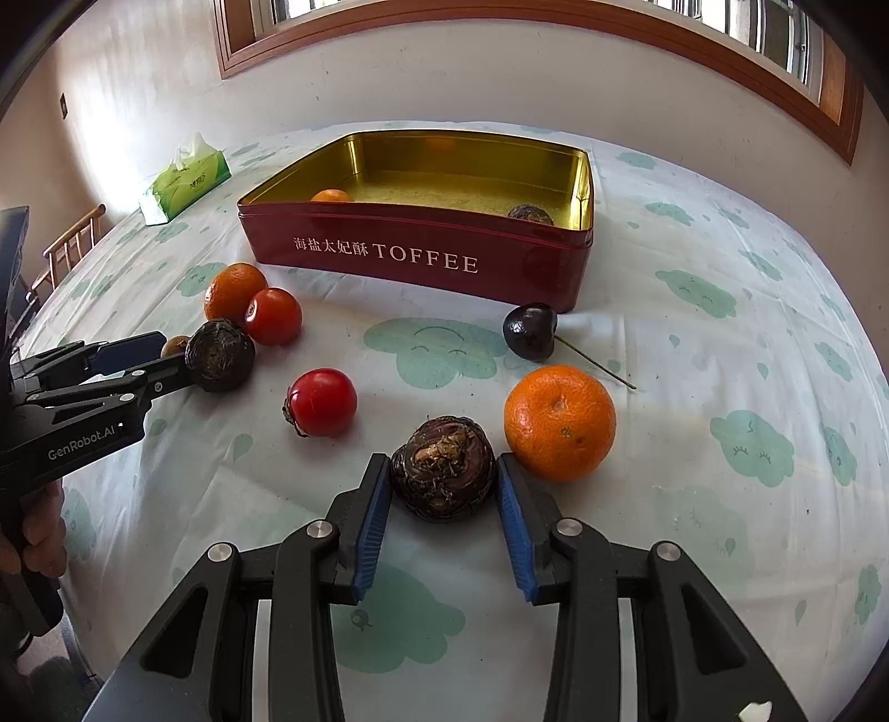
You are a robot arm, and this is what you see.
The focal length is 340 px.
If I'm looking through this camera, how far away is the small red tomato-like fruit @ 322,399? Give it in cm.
12.5 cm
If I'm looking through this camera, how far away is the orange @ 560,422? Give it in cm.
10.6 cm
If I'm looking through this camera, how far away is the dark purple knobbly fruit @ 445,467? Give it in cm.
10.7 cm
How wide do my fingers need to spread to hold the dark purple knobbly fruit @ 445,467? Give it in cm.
3.7 cm
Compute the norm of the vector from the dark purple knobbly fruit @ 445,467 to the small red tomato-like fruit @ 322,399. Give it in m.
0.055 m
